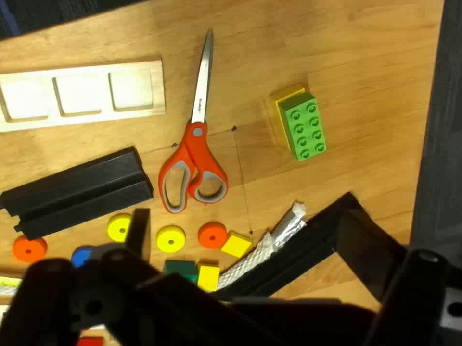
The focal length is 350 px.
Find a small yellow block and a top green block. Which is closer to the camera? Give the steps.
Small yellow block: pixel (237, 244), depth ≈ 46.0 cm
Top green block: pixel (299, 109), depth ≈ 34.3 cm
Depths: 34.3 < 46.0
Answer: top green block
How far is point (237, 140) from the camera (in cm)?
39.7
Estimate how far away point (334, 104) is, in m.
0.392
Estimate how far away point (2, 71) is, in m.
0.322
